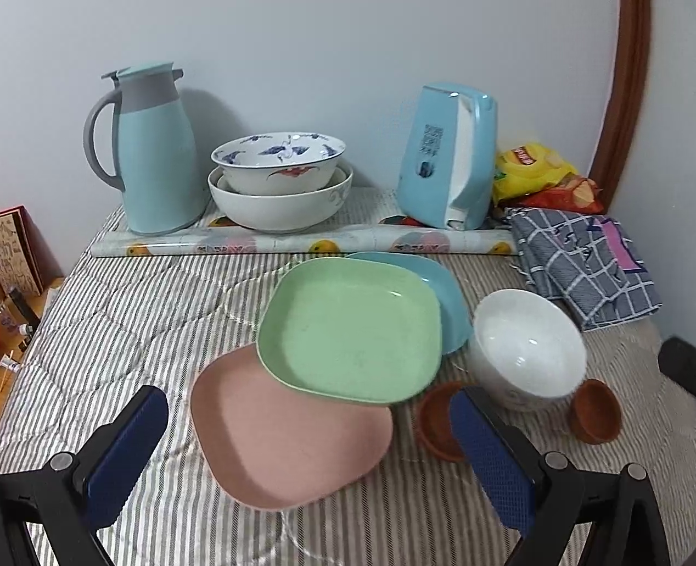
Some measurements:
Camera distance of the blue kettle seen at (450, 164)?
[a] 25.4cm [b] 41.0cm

b

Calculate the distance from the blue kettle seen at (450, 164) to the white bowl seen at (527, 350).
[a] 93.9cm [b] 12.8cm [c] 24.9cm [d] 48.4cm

c

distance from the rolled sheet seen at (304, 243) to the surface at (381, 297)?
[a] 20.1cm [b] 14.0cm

b

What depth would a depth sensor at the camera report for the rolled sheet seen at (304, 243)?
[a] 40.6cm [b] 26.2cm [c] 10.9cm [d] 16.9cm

a

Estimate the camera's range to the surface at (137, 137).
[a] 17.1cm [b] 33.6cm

b

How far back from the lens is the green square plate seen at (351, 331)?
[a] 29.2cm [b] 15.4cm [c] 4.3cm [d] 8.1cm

a

